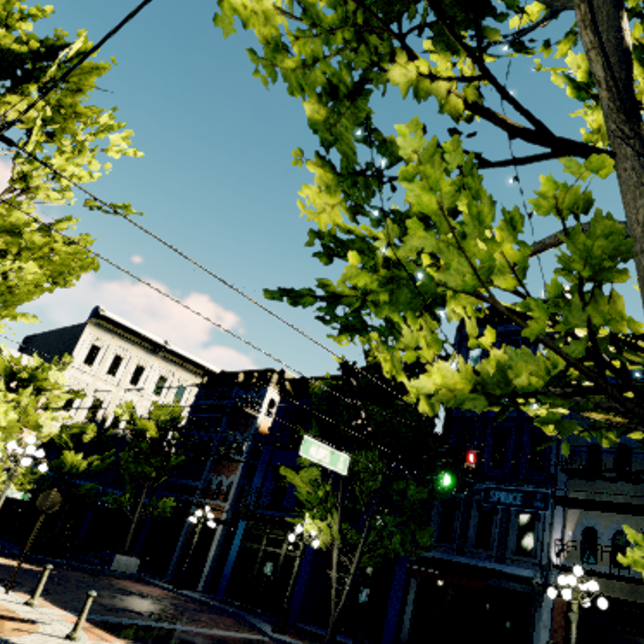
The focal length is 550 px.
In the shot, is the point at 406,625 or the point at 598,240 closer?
the point at 598,240

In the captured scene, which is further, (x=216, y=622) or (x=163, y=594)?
(x=163, y=594)

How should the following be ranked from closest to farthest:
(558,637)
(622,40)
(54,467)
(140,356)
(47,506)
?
(622,40) → (47,506) → (558,637) → (54,467) → (140,356)

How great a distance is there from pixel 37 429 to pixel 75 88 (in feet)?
61.8

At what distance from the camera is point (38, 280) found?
10.5 m

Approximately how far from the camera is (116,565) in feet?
90.3

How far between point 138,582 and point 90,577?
333 cm

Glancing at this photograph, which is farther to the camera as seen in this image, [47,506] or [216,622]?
[216,622]

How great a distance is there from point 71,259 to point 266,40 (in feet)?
29.4

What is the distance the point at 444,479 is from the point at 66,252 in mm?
8542

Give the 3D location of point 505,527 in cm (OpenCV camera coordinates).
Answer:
(661, 730, 1923)

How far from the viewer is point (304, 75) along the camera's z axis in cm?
350

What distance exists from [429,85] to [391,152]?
542 mm

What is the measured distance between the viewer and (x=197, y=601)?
24201 millimetres

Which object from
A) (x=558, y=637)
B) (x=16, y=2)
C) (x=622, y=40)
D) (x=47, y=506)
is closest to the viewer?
(x=622, y=40)

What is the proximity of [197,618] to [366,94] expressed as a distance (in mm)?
19877

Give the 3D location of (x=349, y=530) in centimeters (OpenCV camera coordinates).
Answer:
(118, 792, 2119)

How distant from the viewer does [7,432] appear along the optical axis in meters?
24.8

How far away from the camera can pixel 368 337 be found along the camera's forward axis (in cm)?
2194

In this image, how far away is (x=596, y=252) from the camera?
2.02m

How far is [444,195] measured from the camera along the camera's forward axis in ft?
7.45

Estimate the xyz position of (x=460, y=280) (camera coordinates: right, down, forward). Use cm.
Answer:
(60, -18, 229)

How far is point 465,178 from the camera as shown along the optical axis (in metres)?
2.55
